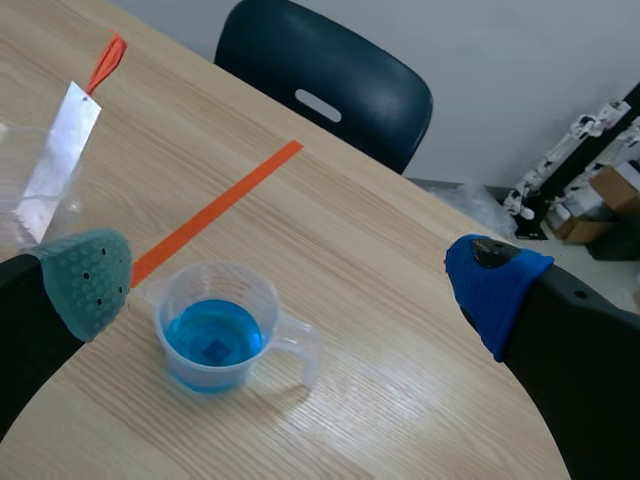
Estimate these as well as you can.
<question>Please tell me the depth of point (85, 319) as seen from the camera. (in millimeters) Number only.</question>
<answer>93</answer>
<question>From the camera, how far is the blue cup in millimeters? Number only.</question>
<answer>347</answer>
